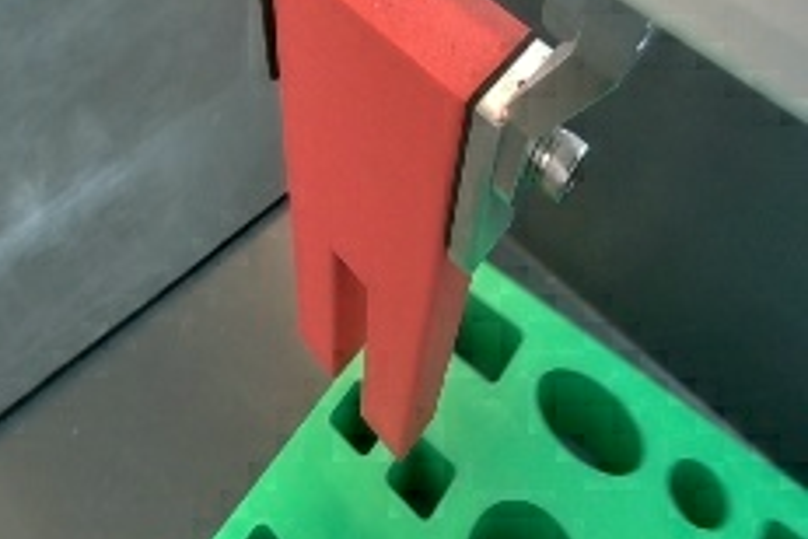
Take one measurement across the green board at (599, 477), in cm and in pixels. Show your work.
Real size ≈ 25.2 cm
Edge pixels: (264, 477), (785, 477)
Size in the image = 785 − 264 = 521 px
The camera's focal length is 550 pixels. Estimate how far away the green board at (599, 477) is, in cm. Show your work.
Distance = focal length × real size / size in the image = 550 × 25.2 / 521 = 26.6 cm
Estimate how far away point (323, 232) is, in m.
0.175
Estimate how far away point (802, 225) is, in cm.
27.6
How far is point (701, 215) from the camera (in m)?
0.309
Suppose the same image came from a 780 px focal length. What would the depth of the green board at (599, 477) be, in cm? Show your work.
Distance = focal length × real size / size in the image = 780 × 25.2 / 521 = 37.7 cm
